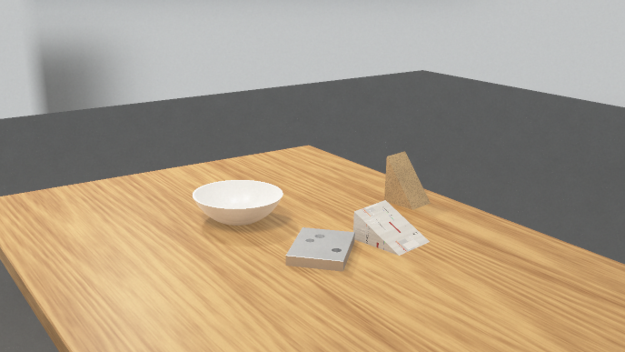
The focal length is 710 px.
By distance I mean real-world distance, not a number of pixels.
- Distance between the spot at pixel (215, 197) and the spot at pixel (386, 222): 301 mm
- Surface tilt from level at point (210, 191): 60 degrees
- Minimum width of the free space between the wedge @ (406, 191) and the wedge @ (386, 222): 99 mm
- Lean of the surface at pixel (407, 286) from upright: 90 degrees
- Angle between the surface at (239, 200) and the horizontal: 42 degrees
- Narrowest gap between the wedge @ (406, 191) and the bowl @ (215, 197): 193 mm
